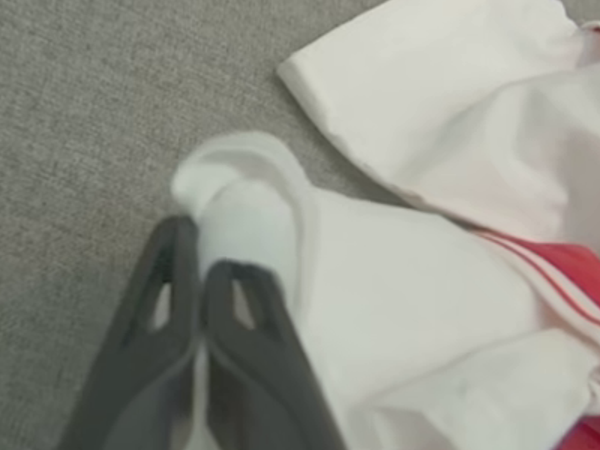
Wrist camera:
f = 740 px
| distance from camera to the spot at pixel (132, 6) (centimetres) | 18.1 |
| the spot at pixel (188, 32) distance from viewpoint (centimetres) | 18.8 |
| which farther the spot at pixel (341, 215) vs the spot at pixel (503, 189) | spot at pixel (503, 189) |
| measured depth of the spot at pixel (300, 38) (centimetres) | 21.0 |
